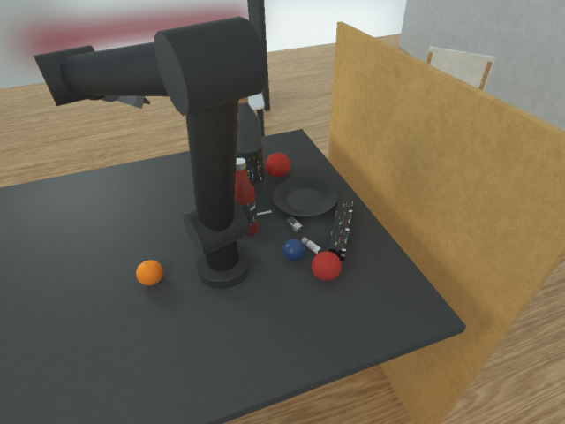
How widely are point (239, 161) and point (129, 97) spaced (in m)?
0.344

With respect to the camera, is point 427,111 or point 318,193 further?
point 318,193

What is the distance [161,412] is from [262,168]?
703 millimetres

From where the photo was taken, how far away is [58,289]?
87.7 cm

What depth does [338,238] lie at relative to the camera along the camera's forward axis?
3.034ft

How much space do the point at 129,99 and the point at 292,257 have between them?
590 millimetres

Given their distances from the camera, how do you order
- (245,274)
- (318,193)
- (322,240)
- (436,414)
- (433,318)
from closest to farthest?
(433,318) → (245,274) → (322,240) → (318,193) → (436,414)

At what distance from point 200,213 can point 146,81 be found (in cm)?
27.6

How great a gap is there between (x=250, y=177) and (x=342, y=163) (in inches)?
21.36

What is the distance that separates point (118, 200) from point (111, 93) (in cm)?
55.9

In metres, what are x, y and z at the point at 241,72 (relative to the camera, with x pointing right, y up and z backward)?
(-0.053, 0.181, -0.459)

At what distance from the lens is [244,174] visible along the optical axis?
2.903 ft

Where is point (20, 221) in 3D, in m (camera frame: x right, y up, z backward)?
(-0.799, -0.028, -1.077)

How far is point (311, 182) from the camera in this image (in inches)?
45.76

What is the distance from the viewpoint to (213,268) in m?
0.863

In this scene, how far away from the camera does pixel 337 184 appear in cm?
117.3

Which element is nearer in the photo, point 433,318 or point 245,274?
point 433,318

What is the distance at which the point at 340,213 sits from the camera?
1001 mm

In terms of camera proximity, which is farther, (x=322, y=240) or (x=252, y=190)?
(x=322, y=240)

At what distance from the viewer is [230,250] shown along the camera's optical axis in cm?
83.2

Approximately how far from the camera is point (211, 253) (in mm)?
821

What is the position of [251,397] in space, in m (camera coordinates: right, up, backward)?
(-0.059, -0.352, -0.670)

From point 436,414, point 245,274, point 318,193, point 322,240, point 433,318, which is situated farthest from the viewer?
point 436,414
